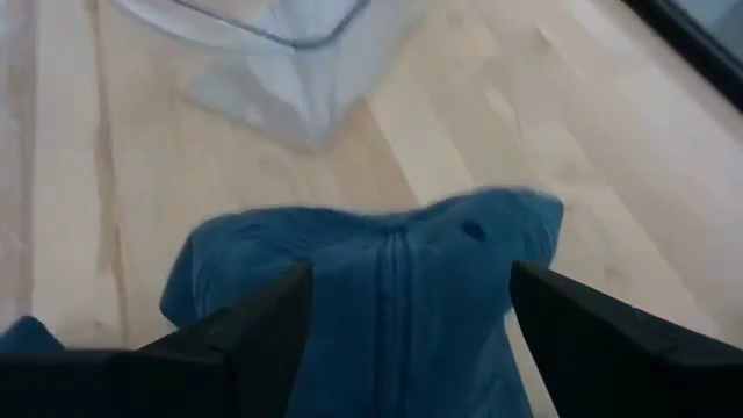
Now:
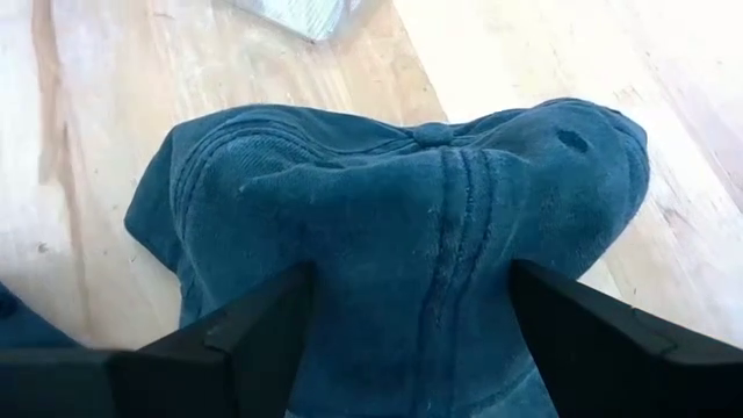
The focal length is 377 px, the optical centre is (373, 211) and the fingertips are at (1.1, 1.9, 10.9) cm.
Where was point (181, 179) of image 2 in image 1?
[200, 276]
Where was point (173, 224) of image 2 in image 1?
[195, 309]
